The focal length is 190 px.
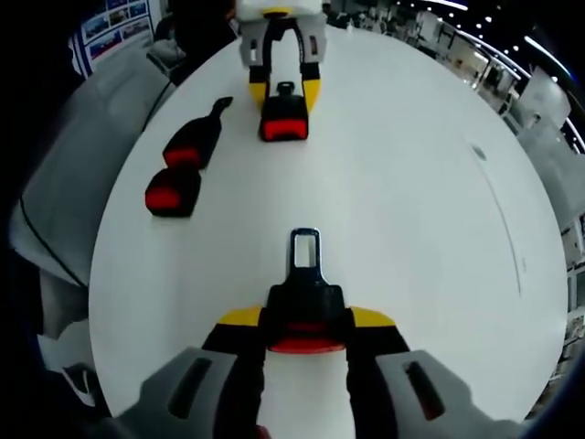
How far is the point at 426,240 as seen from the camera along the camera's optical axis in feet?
0.506

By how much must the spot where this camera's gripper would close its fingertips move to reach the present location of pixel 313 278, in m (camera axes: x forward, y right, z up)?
(0.006, 0.006, 0.024)

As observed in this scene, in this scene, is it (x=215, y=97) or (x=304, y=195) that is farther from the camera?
(x=215, y=97)

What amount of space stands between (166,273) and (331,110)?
27.0cm

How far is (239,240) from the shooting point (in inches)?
5.97

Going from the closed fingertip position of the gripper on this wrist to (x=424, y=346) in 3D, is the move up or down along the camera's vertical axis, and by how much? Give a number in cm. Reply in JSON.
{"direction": "down", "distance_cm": 4.1}

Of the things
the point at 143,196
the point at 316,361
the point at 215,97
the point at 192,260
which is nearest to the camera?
the point at 316,361

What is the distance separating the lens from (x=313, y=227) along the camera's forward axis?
15.7 centimetres

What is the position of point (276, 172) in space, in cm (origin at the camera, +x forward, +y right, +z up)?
(18.0, -2.2, 5.0)

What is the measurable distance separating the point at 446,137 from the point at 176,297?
1.360ft

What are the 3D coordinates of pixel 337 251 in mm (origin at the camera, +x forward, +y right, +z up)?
(149, 30, -22)

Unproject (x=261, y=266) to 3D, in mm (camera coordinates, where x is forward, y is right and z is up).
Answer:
(143, -28, -32)

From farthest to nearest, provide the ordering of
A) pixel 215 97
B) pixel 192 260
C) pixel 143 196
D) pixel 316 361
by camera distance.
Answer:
pixel 215 97 → pixel 143 196 → pixel 192 260 → pixel 316 361

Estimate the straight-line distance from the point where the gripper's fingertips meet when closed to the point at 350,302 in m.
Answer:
0.035

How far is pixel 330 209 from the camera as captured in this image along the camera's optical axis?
164 millimetres

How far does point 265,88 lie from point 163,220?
0.180 meters

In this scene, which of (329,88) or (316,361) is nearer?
(316,361)

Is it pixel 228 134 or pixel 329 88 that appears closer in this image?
pixel 228 134

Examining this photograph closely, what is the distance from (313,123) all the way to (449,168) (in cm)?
19.3

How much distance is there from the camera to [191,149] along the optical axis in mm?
154

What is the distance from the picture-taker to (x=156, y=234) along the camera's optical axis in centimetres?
15.1

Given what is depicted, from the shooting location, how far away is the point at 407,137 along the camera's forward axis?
215 millimetres

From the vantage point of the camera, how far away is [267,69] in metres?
0.163

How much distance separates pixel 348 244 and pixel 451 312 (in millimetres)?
124

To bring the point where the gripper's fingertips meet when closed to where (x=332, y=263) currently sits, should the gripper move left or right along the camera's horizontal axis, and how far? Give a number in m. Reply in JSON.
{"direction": "right", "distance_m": 0.021}

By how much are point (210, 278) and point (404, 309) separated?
15.7cm

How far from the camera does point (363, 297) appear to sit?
13.4 cm
